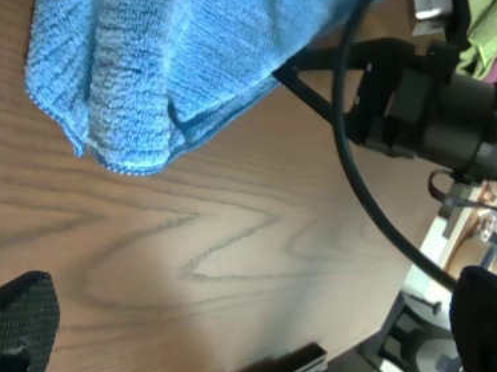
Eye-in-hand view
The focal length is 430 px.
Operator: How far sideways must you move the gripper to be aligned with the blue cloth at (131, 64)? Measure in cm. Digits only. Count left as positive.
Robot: +4
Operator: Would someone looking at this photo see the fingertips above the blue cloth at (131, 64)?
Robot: no
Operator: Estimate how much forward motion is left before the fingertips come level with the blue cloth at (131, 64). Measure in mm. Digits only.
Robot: 83
